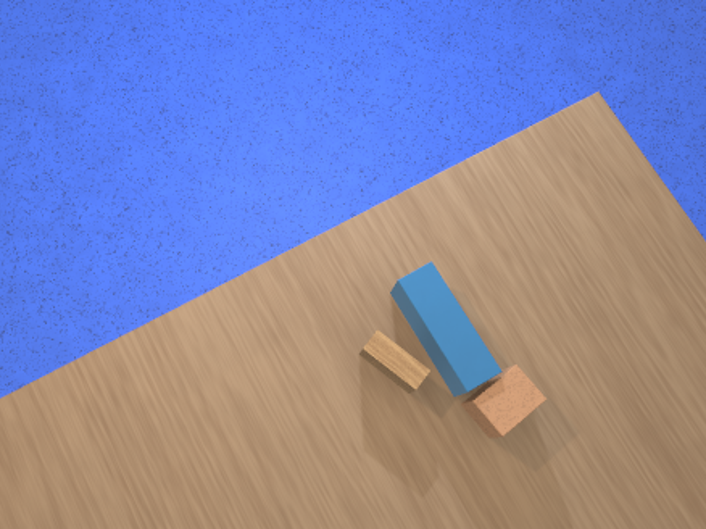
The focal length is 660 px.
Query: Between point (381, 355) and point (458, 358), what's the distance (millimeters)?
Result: 91 mm
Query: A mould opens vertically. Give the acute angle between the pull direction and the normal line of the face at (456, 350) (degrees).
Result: 0°
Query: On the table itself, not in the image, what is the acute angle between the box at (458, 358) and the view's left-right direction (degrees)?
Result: 59°
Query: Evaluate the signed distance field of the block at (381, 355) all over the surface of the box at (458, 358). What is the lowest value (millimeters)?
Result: 20 mm
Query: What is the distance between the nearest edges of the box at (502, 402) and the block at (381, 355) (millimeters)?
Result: 59 mm
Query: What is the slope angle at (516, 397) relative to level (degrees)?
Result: 0°
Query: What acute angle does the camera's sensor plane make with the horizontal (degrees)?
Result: 17°
